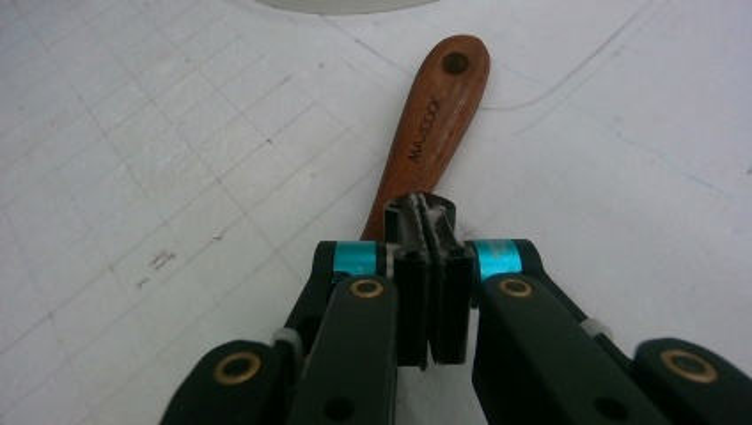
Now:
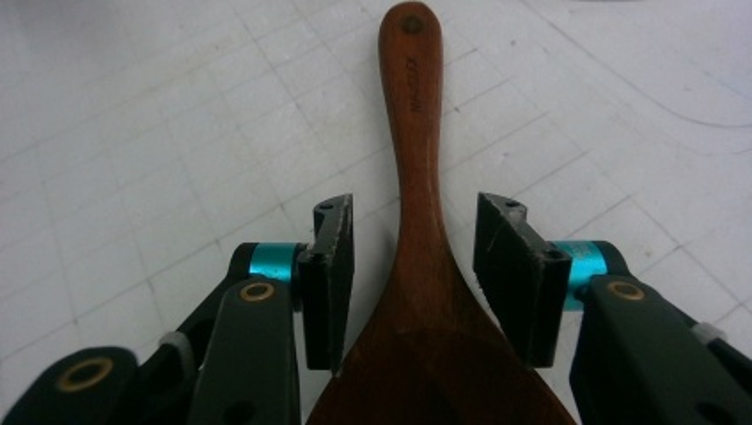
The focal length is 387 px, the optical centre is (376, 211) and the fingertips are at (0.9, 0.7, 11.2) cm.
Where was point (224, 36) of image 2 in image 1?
[60, 110]
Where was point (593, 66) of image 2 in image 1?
[393, 73]
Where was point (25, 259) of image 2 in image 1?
out of view
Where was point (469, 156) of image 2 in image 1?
[279, 184]
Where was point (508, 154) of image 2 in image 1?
[314, 175]
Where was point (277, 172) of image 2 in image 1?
[107, 235]
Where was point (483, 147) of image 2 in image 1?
[292, 173]
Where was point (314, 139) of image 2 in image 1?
[142, 195]
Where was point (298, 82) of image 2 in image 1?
[128, 143]
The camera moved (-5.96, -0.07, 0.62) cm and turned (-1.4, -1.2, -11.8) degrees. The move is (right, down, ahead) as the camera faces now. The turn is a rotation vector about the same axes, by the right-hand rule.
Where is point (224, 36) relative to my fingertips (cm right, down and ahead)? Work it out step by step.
Same point in image 1: (60, 110)
Lens distortion: small
With the camera's turn undone = (60, 110) rotated by (1.4, 1.2, 11.8) degrees = (98, 40)
Parallax in x = 98 − 224 = -126 px
Pixels from centre = 98 − 376 = -278 px
Depth = (focal length × move right − pixels from centre × move ahead) ÷ parallax = (387 × (-5.96) − (-278) × 0.62) ÷ (-126) = (-2306.52 − (-172.36)) ÷ (-126) = -2134.16 ÷ (-126) = 16.9 cm
Right of the camera = (x − centre x) × depth ÷ focal length = (224 − 376) × 16.9 ÷ 387 = -6.6 cm
Down from the camera = (y − centre y) × depth ÷ focal length = (36 − 211) × 16.9 ÷ 387 = -7.6 cm
From the fingertips = (right, down, depth) − fingertips = (-6.6, -7.6, 16.9) − (0.9, 0.7, 11.2) = (-7.5, -8.3, 5.7) cm
Between the fingers? no
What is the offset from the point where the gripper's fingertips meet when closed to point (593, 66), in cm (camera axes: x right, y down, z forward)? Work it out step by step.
Same point in image 1: (393, 73)
Lens distortion: small
With the camera's turn undone = (393, 73) rotated by (1.4, 1.2, 11.8) degrees = (430, 69)
Parallax in x = 430 − 593 = -163 px
Pixels from centre = 430 − 376 = 54 px
Depth = (focal length × move right − pixels from centre × move ahead) ÷ parallax = (387 × (-5.96) − 54 × 0.62) ÷ (-163) = (-2306.52 − 33.48) ÷ (-163) = -2340 ÷ (-163) = 14.4 cm
Right of the camera = (x − centre x) × depth ÷ focal length = (593 − 376) × 14.4 ÷ 387 = 8.1 cm
Down from the camera = (y − centre y) × depth ÷ focal length = (66 − 211) × 14.4 ÷ 387 = -5.4 cm
From the fingertips = (right, down, depth) − fingertips = (8.1, -5.4, 14.4) − (0.9, 0.7, 11.2) = (7.2, -6.1, 3.2) cm
Between the fingers? no
